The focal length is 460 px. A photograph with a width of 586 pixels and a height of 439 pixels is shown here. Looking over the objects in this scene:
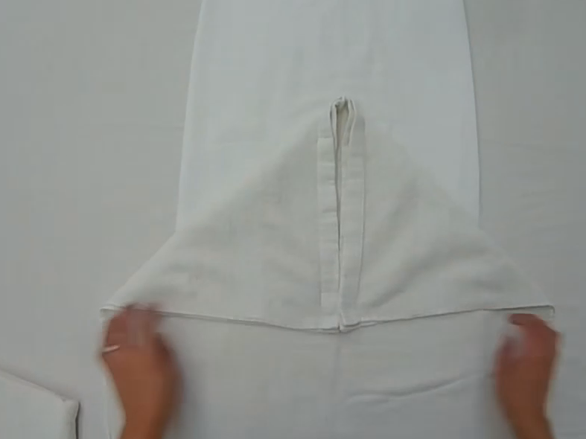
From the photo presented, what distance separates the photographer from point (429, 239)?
59.4 centimetres

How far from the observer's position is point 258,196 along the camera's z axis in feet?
1.966

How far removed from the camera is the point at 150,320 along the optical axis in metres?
0.530

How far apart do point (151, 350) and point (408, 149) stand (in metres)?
0.427

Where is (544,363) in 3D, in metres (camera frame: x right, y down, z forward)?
(0.319, 0.187, 0.500)

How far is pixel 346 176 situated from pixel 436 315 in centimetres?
22.1

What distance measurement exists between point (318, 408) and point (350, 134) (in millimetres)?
368

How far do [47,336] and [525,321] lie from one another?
0.656 metres

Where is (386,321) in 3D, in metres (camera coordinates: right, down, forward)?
(0.121, 0.134, 0.581)

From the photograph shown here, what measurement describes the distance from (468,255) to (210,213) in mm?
349

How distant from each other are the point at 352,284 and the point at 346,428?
0.636 feet

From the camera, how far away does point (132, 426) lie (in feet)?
1.548

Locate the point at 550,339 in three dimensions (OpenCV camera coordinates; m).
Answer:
(0.333, 0.158, 0.513)

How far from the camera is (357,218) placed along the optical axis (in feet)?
1.967

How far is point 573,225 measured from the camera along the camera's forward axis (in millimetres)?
591

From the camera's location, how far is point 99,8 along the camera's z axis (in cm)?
61.7

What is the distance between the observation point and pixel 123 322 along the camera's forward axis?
52.2cm

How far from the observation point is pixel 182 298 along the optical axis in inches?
22.74
